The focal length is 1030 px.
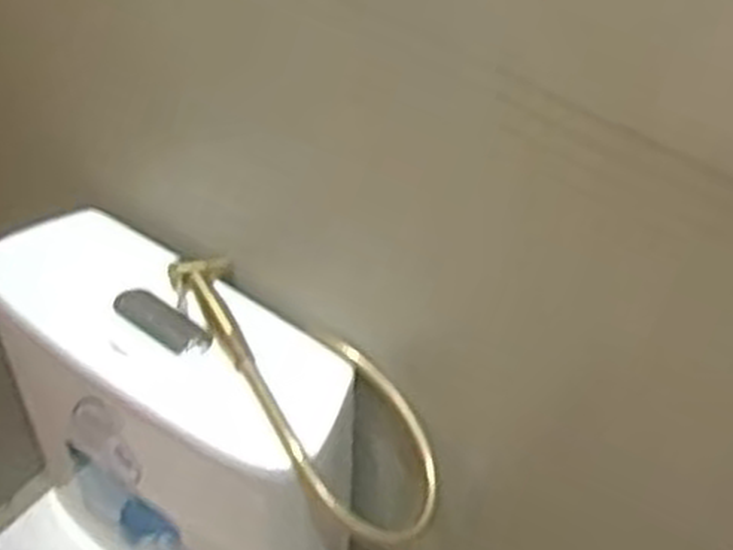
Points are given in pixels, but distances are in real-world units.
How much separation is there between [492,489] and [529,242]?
0.30 meters

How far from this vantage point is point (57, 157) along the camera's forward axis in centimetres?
132.8

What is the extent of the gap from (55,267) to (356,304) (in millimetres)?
285

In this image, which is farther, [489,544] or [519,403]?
[489,544]

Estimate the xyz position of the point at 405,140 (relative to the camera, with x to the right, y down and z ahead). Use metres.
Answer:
(0.029, -0.097, 0.748)

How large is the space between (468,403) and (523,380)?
77 millimetres

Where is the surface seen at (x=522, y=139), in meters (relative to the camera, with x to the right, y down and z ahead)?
(0.099, -0.086, 0.648)

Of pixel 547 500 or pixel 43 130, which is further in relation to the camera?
pixel 43 130

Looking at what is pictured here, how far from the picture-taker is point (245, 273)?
959 millimetres

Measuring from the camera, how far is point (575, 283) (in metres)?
0.71

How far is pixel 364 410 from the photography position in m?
0.97

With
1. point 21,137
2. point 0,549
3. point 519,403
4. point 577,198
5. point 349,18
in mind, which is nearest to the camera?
point 577,198

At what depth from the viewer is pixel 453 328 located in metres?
0.85

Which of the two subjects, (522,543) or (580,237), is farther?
(522,543)

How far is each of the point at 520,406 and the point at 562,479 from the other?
2.89 inches

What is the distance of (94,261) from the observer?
0.97m

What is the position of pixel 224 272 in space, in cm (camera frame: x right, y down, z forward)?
(-13.0, -0.3, 96.1)

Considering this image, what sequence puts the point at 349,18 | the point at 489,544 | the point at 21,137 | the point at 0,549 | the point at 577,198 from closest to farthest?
the point at 577,198 < the point at 349,18 < the point at 489,544 < the point at 0,549 < the point at 21,137

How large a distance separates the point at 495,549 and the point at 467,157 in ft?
1.38

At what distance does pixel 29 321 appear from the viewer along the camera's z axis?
912mm

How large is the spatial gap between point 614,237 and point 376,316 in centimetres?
29.0

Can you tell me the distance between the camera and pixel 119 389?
2.890 ft

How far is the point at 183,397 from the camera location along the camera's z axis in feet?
2.84
